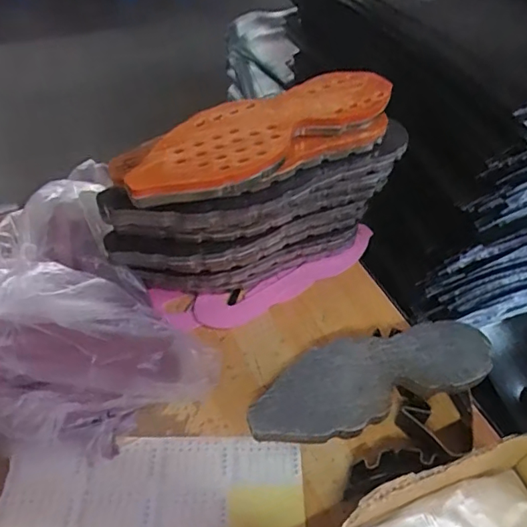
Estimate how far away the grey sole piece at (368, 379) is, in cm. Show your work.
Endpoints: (249, 425), (482, 333)
Actual size ≈ 25.5 cm
Size in pixels = √((482 - 249)² + (425 - 333)²) = 251 px
Focal length ≈ 520 px
Depth = focal length × actual size / size in pixels = 520 × 25.5 / 251 = 52.8 cm
